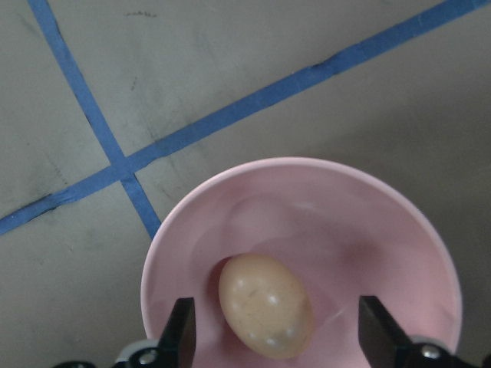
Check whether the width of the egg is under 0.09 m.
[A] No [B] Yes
[B]

